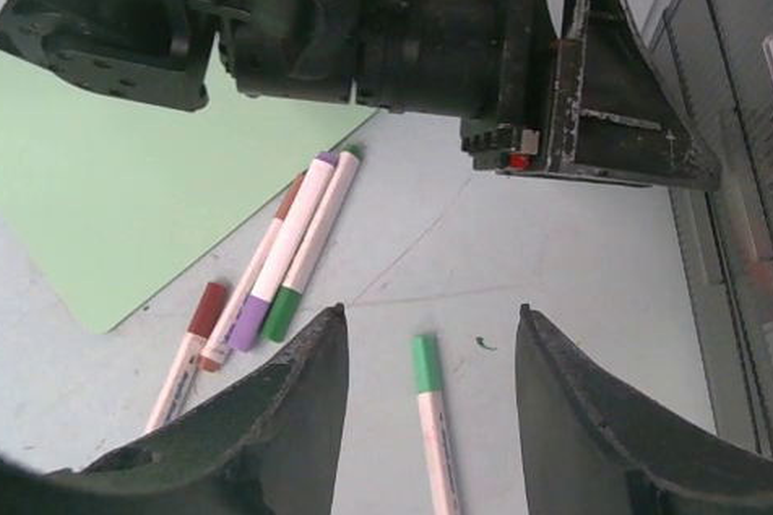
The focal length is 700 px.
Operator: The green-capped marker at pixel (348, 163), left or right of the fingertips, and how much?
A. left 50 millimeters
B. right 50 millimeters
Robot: A
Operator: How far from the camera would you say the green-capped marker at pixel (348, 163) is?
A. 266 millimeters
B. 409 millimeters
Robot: B
